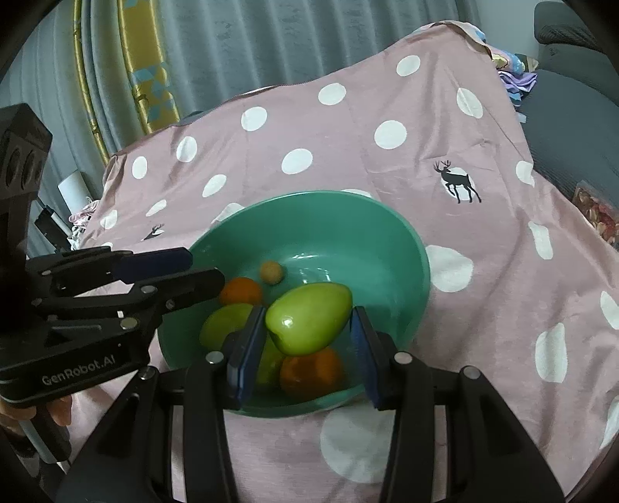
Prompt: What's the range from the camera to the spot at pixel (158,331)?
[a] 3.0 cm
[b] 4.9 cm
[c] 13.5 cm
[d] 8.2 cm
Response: c

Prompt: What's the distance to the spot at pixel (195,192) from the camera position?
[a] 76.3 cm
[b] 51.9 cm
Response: b

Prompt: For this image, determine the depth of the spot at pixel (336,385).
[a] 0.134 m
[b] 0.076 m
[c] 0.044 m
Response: a

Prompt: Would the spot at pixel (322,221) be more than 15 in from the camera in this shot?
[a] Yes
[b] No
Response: b

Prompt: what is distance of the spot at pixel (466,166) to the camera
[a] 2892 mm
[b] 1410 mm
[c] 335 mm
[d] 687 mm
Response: c

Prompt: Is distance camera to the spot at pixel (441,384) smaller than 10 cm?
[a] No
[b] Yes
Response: b

